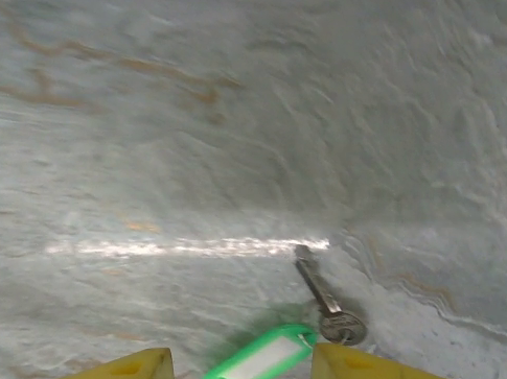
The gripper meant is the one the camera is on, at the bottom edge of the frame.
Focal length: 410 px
Q: Tell me the sideways offset of the silver key at 343,328 relative to the end effector. (Unit: mm)
A: right: 35
Q: Is the flat-lying green-tagged key at 284,346 within a radius of 80 mm around the gripper fingertips? Answer yes or no.
A: Yes
Q: Along the gripper's axis, how far is the silver key at 343,328 ahead of the jaws? (Unit: mm) Digits only.
A: 40
